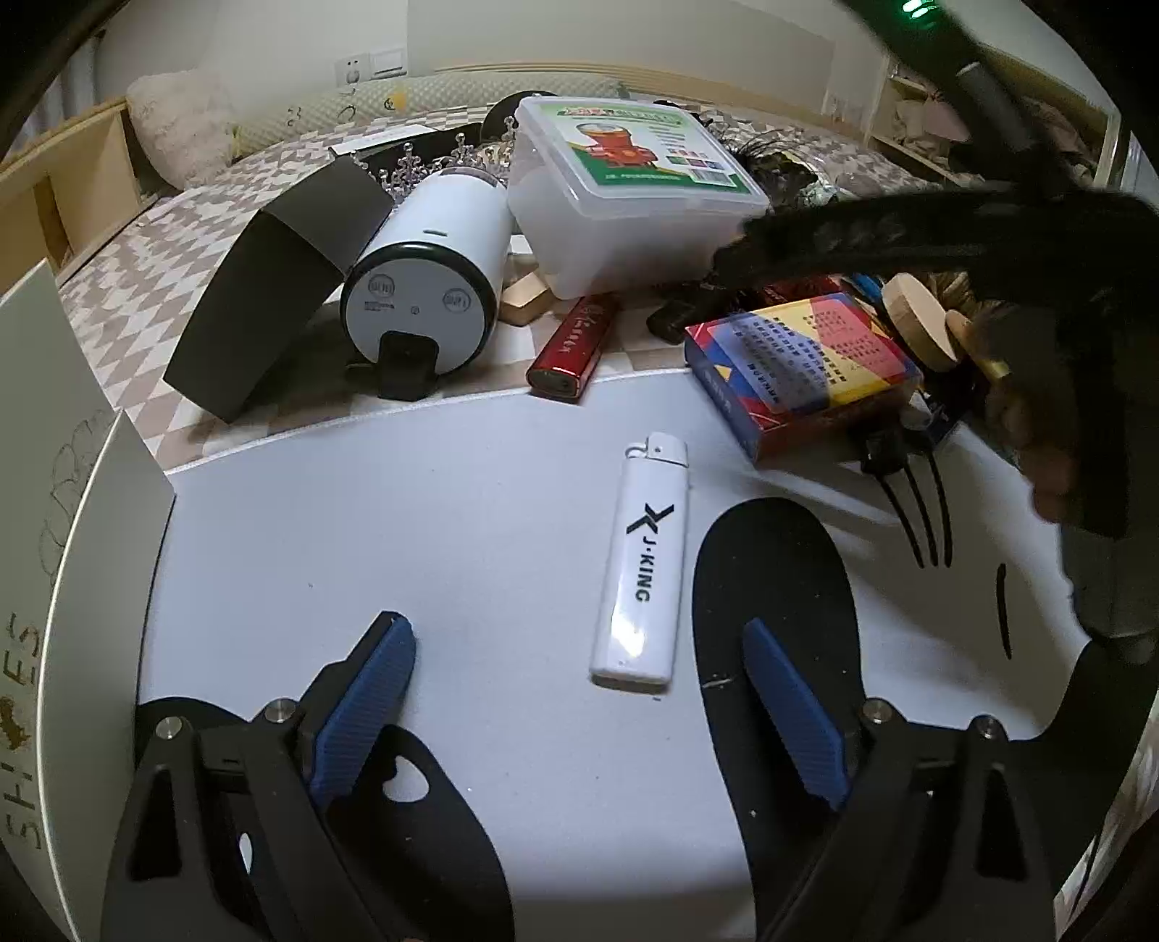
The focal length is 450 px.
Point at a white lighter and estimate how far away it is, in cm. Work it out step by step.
Pixel: (642, 573)
Endpoints: (609, 555), (683, 567)
Apparent size = sqrt((683 - 609)^2 + (567 - 555)^2) = 75 px
Physical size: about 2.1 cm
Depth = focal length * physical size / apparent size = 450 * 2.1 / 75 = 12.6 cm
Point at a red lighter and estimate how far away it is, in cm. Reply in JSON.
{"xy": [573, 348], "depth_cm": 16.7}
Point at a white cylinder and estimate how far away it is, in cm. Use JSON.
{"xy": [428, 269], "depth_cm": 13.4}
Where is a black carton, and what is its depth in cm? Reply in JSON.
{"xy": [269, 290], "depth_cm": 11.8}
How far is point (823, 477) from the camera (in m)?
0.149
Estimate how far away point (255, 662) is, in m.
0.101
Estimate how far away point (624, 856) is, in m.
0.080
